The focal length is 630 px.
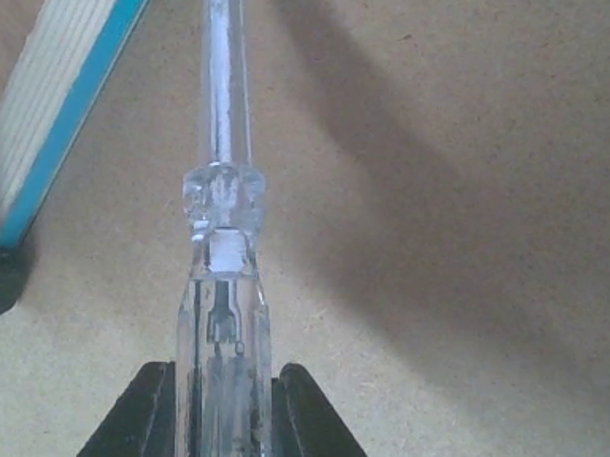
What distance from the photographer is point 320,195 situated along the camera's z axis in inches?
4.53

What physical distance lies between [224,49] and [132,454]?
0.061 meters

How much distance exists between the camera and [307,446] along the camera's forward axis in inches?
2.66

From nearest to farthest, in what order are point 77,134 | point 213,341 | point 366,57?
point 213,341 < point 366,57 < point 77,134

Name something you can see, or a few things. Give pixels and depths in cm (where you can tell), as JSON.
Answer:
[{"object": "clear-handled screwdriver", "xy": [223, 116]}, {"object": "rail", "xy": [83, 37], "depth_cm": 11.2}]

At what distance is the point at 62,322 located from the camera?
0.461 ft

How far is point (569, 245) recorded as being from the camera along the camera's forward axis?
0.342 feet

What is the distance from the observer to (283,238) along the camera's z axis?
0.119 meters

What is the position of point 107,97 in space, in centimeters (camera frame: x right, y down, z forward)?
(-4.1, -2.7, 12.4)

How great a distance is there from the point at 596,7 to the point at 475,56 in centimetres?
1.8

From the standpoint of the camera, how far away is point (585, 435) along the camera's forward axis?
0.110m

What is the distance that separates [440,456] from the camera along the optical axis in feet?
0.390

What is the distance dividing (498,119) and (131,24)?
7.0cm

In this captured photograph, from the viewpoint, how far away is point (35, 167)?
4.89 inches

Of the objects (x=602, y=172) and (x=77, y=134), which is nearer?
(x=602, y=172)

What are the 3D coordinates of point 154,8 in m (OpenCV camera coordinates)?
(-0.029, -0.043, 0.117)

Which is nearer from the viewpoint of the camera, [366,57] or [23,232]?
[366,57]

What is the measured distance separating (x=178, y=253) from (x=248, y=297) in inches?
1.76
